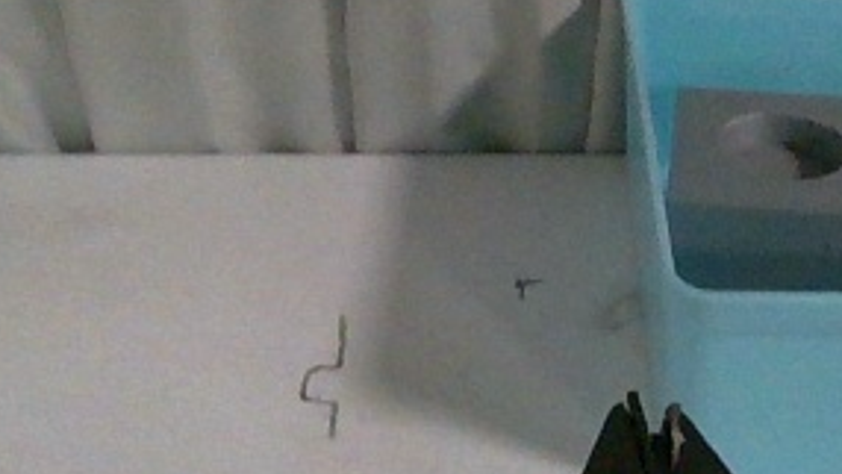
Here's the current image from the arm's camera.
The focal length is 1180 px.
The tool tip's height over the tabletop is 26 cm.
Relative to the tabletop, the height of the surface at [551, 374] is 0 cm.
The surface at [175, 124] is 2 cm above the tabletop.
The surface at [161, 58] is 6 cm above the tabletop.
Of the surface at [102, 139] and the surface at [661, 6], the surface at [661, 6] is higher.
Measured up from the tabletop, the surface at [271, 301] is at 0 cm.
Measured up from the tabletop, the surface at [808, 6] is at 10 cm.
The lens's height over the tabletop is 33 cm.
